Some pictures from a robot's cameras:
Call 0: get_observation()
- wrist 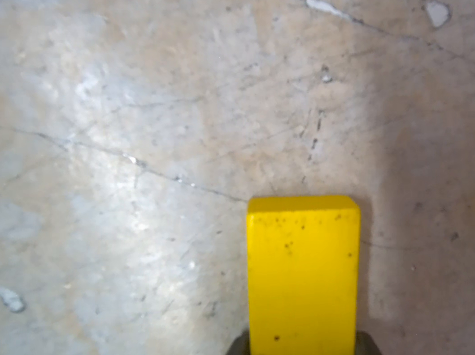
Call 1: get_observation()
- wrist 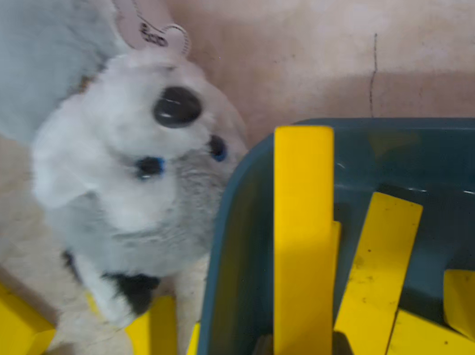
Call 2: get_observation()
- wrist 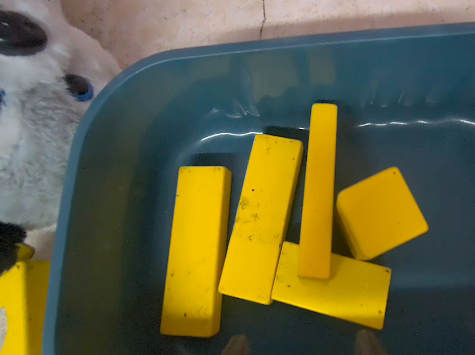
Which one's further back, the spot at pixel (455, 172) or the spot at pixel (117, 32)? spot at pixel (117, 32)
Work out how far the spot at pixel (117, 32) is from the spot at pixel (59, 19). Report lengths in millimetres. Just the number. 102
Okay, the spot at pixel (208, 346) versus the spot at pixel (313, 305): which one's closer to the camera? spot at pixel (313, 305)
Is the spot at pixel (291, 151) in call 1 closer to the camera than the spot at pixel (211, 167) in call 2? Yes
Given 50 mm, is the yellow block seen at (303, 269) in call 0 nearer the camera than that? No
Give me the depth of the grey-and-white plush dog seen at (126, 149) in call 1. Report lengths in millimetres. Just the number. 150
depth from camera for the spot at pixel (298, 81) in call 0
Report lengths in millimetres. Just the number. 83
